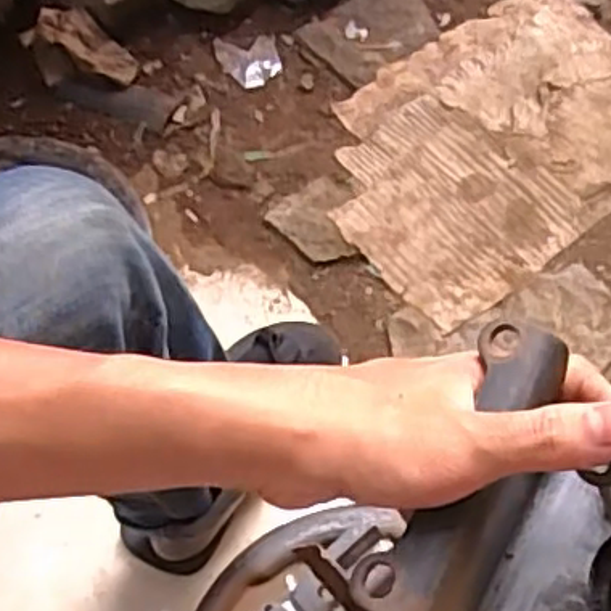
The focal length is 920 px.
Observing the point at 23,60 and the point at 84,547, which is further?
the point at 23,60

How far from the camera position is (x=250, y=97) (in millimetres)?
1041

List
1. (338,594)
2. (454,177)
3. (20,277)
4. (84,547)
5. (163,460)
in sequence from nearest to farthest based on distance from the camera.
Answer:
(163,460) → (20,277) → (338,594) → (84,547) → (454,177)

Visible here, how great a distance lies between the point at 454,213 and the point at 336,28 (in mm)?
299

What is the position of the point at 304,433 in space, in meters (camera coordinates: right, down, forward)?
(0.000, 0.041, 0.292)

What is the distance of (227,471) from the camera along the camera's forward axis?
0.31m

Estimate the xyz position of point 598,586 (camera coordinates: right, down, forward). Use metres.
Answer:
(0.105, 0.100, 0.326)

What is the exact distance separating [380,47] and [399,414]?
85.1 centimetres

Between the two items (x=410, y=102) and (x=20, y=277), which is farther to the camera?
(x=410, y=102)

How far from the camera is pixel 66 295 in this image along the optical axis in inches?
14.94

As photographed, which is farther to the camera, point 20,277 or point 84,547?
point 84,547

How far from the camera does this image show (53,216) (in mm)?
385

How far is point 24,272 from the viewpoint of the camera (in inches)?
14.47

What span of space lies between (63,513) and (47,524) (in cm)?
1.7

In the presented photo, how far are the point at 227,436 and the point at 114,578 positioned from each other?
0.55 m

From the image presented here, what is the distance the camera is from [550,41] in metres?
1.05

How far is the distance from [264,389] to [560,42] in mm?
867

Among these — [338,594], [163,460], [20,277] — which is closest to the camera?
[163,460]

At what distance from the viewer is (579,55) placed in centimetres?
103.2

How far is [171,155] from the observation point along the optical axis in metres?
1.02

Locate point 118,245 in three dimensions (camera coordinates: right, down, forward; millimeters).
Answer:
(-83, -27, 409)

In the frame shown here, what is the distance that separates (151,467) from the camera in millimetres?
308

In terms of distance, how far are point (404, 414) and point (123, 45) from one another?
2.886 ft
